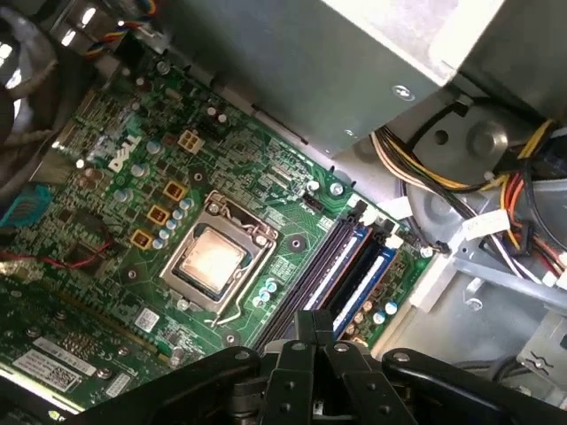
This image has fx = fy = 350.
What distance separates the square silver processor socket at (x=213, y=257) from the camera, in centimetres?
21.8cm
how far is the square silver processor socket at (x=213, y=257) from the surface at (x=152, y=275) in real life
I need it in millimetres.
42mm
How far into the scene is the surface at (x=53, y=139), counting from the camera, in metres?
0.168m
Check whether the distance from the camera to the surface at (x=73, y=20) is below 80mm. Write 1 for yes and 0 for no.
0
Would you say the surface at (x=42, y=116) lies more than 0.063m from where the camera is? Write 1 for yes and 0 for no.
1
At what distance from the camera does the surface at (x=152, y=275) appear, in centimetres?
22.3cm
